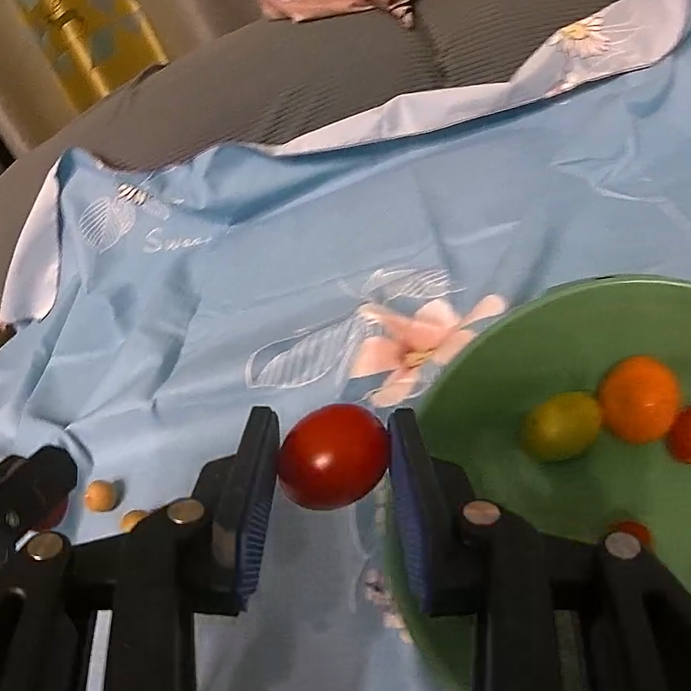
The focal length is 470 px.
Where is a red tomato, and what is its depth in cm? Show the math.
Location: (333, 467)
Endpoints: (282, 486), (384, 428)
Apparent span = sqrt((384 - 282)^2 + (486 - 428)^2) = 117 px
Actual span ≈ 2.9 cm
Distance from the camera = focal length * actual span / apparent span = 470 * 2.9 / 117 = 11.6 cm
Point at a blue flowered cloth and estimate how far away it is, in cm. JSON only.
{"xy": [258, 293], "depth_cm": 42.9}
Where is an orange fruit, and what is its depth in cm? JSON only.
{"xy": [641, 399], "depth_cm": 19.2}
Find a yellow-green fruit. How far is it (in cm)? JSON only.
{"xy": [562, 426], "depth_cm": 20.9}
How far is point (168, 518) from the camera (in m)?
0.075
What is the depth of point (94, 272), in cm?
53.2
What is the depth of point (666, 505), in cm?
17.7
